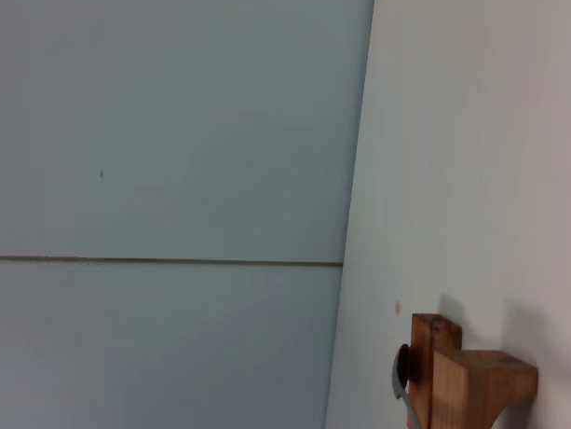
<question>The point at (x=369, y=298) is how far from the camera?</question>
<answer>43.4 centimetres</answer>
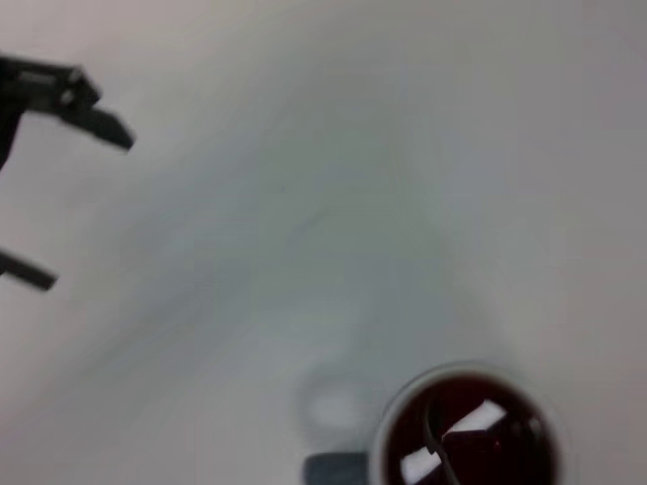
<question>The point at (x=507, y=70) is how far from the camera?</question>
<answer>39.2 centimetres</answer>
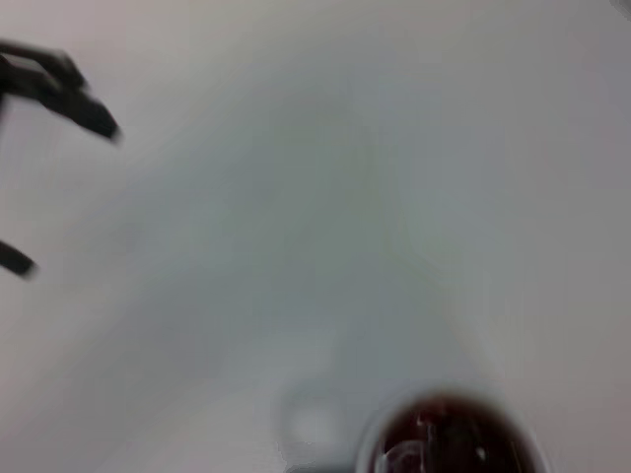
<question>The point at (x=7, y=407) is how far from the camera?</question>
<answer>37.6 centimetres</answer>
